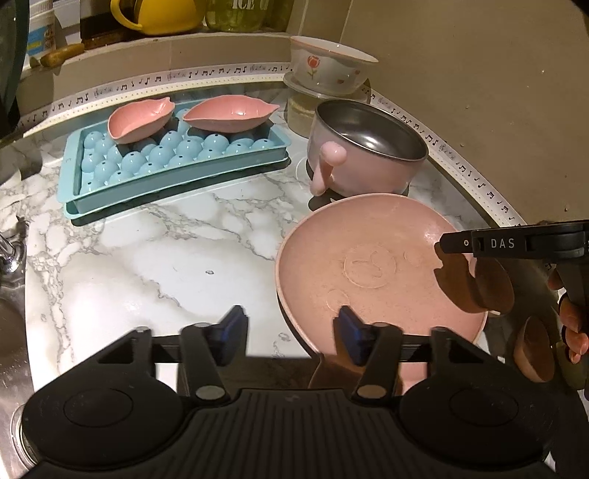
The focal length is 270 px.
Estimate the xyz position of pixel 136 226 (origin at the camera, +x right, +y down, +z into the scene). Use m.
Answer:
(-0.137, -0.017, 0.214)

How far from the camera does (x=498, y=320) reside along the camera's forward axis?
0.735 ft

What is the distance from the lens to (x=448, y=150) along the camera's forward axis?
0.281 m

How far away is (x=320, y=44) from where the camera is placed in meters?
0.300

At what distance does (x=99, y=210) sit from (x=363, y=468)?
0.896ft

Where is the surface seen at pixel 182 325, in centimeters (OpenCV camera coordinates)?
(-7.4, 5.5, 17.2)

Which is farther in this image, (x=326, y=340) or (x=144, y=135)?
(x=144, y=135)

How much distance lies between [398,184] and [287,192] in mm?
111

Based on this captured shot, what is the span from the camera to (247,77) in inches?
12.79

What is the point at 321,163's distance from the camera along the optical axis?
8.42 inches

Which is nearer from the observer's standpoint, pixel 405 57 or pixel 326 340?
pixel 326 340

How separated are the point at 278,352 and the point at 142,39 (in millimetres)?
365

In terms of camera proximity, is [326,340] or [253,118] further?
[253,118]

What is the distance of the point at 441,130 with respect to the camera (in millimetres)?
281

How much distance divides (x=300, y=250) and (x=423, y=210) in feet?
0.465

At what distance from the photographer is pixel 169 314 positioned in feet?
0.574

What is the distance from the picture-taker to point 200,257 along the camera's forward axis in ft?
0.686

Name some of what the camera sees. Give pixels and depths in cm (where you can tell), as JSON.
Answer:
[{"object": "blue ice tray", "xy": [176, 165], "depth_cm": 22.2}, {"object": "white flowered bowl", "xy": [327, 67], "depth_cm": 26.2}, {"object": "small pink dish", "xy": [534, 348]}, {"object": "sink", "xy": [7, 332]}, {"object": "pink mouse-shaped plate", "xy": [368, 265], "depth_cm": 23.4}]
